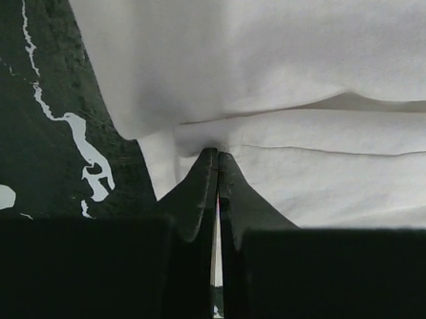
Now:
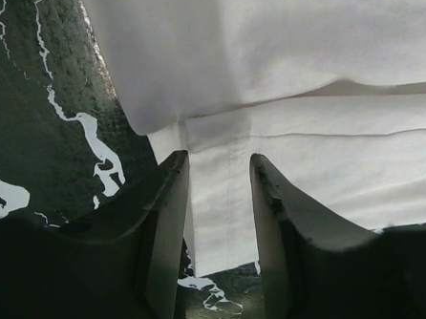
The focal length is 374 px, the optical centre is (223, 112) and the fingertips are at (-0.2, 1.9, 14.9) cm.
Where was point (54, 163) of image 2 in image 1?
[41, 164]
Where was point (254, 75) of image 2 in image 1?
[251, 83]
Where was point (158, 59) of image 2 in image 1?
[149, 60]
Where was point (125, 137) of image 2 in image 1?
[115, 140]
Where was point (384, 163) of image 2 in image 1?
[390, 185]
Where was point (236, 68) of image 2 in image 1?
[231, 74]
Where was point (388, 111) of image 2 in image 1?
[396, 129]
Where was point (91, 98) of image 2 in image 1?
[79, 98]
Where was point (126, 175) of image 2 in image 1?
[116, 180]
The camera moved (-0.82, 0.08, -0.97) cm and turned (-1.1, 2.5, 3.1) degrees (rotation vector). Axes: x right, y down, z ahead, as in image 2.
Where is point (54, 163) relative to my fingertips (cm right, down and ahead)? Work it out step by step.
Match in image 1: (41, 164)
Lens distortion: small
Corrected for the turn = (41, 164) rotated by (1.1, -2.5, -3.1) degrees = (24, 168)
Disparity in x = 24 − 54 = -30 px
Pixels from centre = 24 − 223 = -199 px
Depth = (focal length × move right − pixels from centre × move ahead) / disparity = (374 × (-0.82) − (-199) × (-0.97)) / (-30) = (-306.68 − 193.03) / (-30) = -499.71 / (-30) = 16.7 cm
Right of the camera = (x − centre x) × depth / focal length = (54 − 223) × 16.7 / 374 = -7.5 cm
Down from the camera = (y − centre y) × depth / focal length = (163 − 112) × 16.7 / 374 = 2.3 cm
Offset = (right, down, depth) − fingertips = (-7.5, 2.3, 16.7) − (-0.2, 1.9, 14.9) = (-7.3, 0.4, 1.8) cm
Between the fingers? no
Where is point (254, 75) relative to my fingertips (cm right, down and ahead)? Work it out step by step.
Match in image 1: (251, 83)
Lens distortion: small
Corrected for the turn = (251, 83) rotated by (1.1, -2.5, -3.1) degrees = (233, 75)
Disparity in x = 233 − 254 = -21 px
Pixels from centre = 233 − 223 = 10 px
Depth = (focal length × move right − pixels from centre × move ahead) / disparity = (374 × (-0.82) − 10 × (-0.97)) / (-21) = (-306.68 − (-9.7)) / (-21) = -296.98 / (-21) = 14.1 cm
Right of the camera = (x − centre x) × depth / focal length = (254 − 223) × 14.1 / 374 = 1.2 cm
Down from the camera = (y − centre y) × depth / focal length = (75 − 112) × 14.1 / 374 = -1.4 cm
Offset = (right, down, depth) − fingertips = (1.2, -1.4, 14.1) − (-0.2, 1.9, 14.9) = (1.4, -3.3, -0.8) cm
Between the fingers? no
